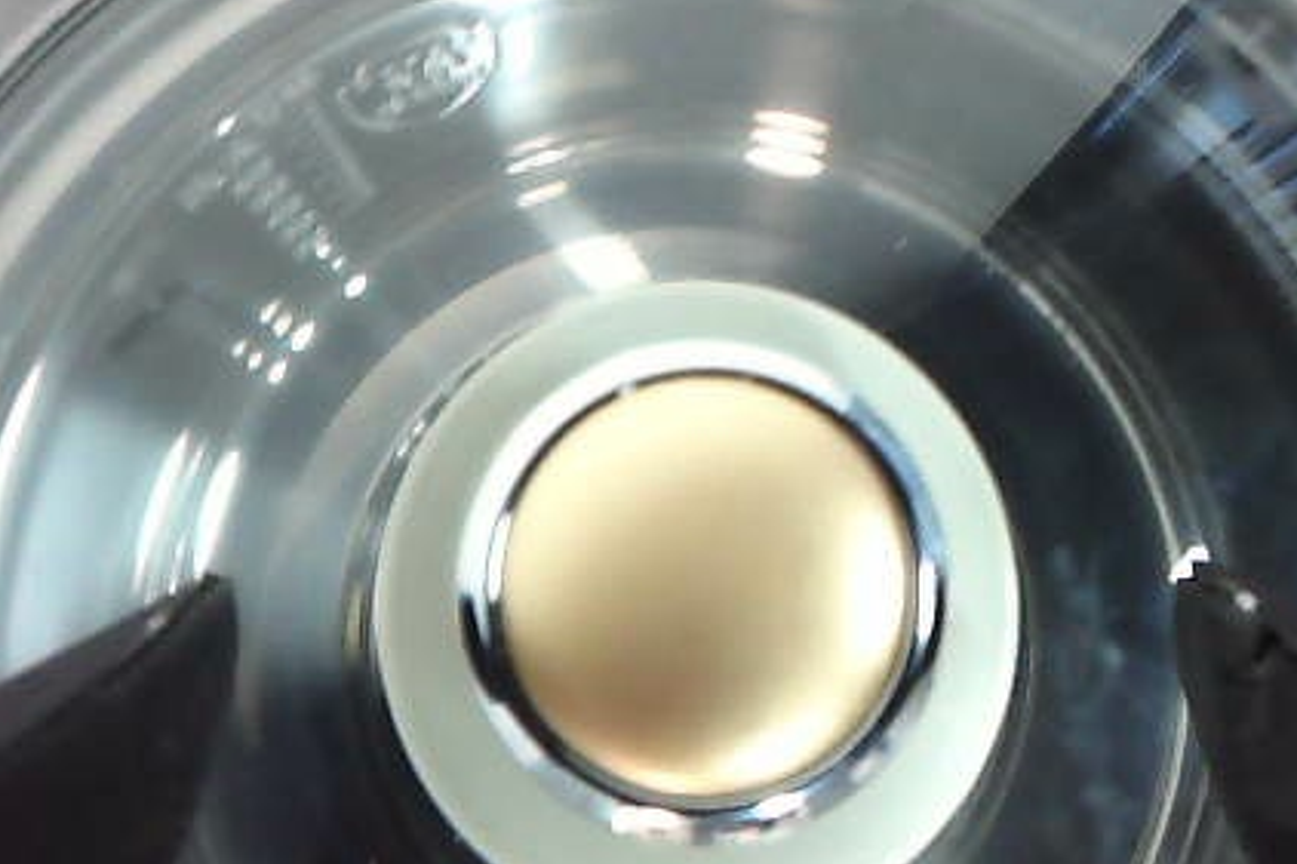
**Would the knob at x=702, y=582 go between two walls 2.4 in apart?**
Yes.

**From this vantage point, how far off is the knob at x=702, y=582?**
I'd estimate 14.1 cm.

